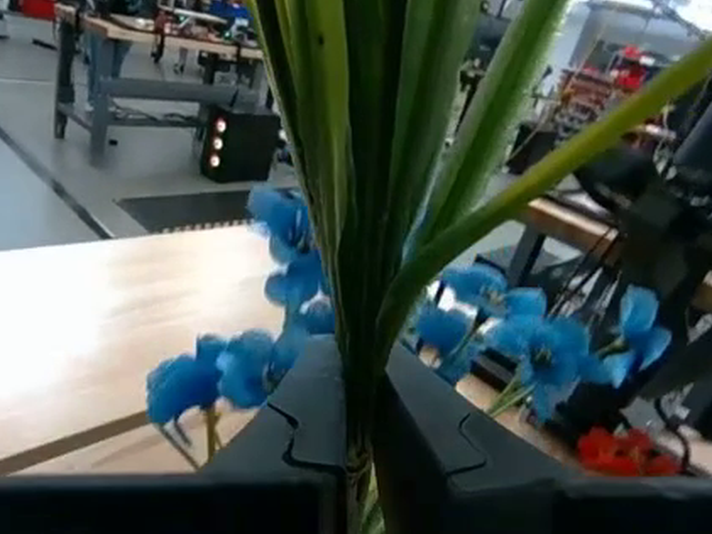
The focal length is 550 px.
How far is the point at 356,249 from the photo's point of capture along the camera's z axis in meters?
0.09

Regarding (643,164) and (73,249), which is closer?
(643,164)

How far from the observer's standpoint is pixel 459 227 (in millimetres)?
87

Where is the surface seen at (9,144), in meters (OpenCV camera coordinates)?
(-2.142, -0.758, 3.208)

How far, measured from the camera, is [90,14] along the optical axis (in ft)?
10.16

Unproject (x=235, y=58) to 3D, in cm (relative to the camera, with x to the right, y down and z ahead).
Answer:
(-79.8, -137.9, 357.4)

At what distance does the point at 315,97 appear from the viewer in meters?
0.08

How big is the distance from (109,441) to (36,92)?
4926 mm

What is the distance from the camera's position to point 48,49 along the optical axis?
5412mm

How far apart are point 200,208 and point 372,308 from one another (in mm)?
3172

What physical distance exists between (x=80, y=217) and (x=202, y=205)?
0.72 meters

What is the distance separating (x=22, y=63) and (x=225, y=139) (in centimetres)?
281.5

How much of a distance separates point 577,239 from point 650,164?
1377 millimetres

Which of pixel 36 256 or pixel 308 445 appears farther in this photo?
pixel 36 256

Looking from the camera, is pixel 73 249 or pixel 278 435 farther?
pixel 73 249

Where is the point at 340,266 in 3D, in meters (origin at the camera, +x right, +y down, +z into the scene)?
(-0.003, 0.000, 0.092)

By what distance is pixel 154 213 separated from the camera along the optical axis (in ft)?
9.53

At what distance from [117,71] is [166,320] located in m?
3.40

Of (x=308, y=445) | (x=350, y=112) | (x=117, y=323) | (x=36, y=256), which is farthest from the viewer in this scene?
(x=36, y=256)

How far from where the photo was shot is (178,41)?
3196 mm

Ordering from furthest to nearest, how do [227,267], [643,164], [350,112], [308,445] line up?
[227,267]
[643,164]
[350,112]
[308,445]

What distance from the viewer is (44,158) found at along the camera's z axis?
10.424 ft

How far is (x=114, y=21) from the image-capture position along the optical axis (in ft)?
10.21
